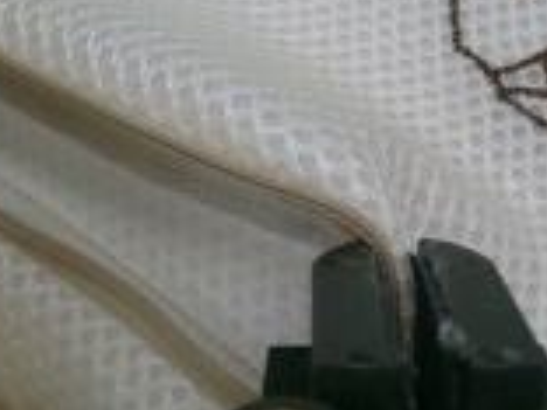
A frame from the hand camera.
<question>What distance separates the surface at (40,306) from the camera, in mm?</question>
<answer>106 millimetres</answer>
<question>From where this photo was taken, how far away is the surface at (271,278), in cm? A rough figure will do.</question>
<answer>10 centimetres</answer>
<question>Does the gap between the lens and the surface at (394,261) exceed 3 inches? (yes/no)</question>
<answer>Yes</answer>
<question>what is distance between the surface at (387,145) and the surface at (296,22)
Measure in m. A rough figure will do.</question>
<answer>0.04 metres</answer>
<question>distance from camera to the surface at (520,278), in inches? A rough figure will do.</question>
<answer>4 inches</answer>
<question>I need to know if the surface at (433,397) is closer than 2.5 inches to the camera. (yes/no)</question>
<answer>No</answer>
